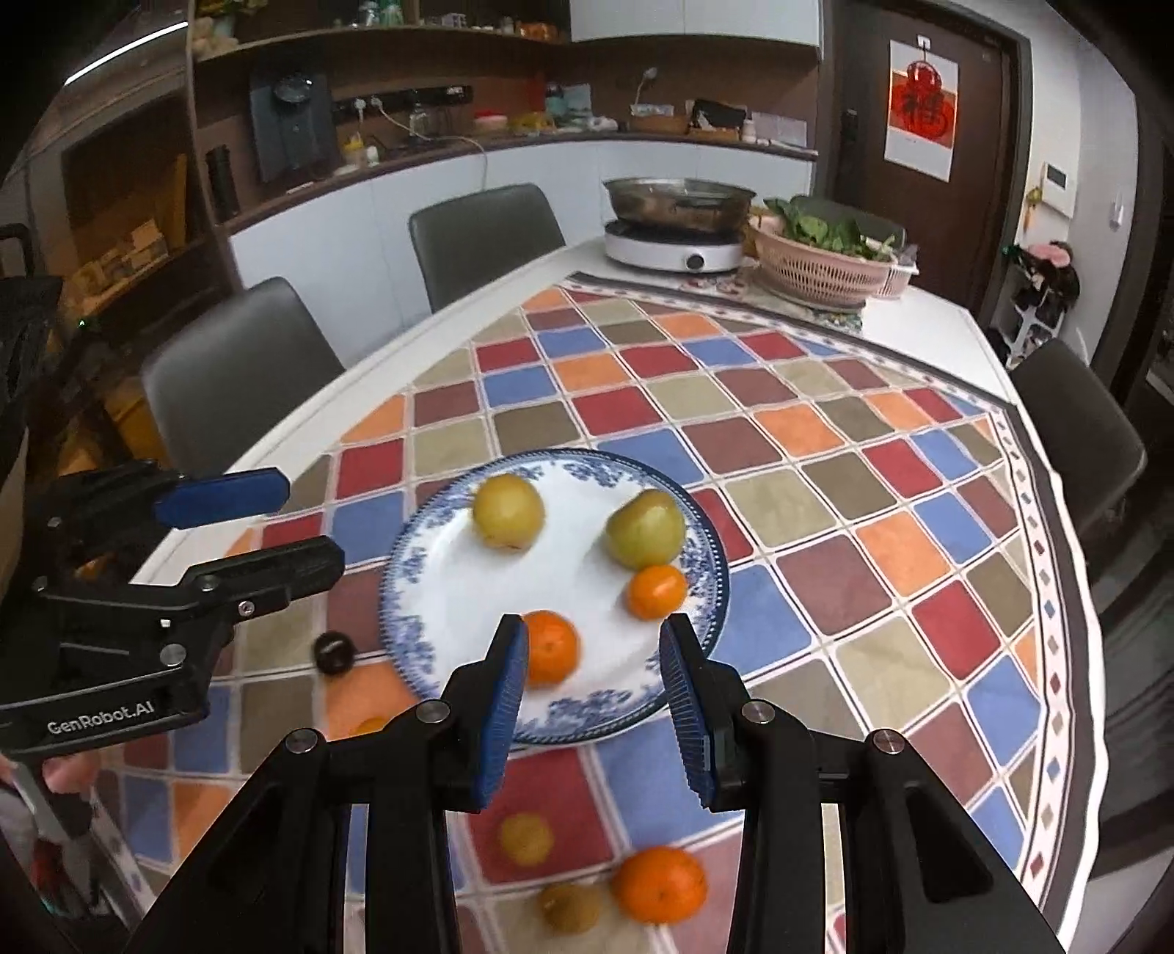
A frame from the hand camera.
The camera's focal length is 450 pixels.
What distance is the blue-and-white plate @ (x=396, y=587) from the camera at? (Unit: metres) 0.267 metres or so.
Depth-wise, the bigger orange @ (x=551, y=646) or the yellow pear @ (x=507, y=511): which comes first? Going with the bigger orange.
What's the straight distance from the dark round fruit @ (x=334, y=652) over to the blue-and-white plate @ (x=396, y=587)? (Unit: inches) It comes to 2.4 inches.
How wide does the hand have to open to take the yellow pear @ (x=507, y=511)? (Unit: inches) It measures about 1.8 inches.
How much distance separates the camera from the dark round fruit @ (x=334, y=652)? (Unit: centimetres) 22.5 centimetres.
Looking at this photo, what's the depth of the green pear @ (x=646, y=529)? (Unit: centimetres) Maybe 25.6 centimetres.
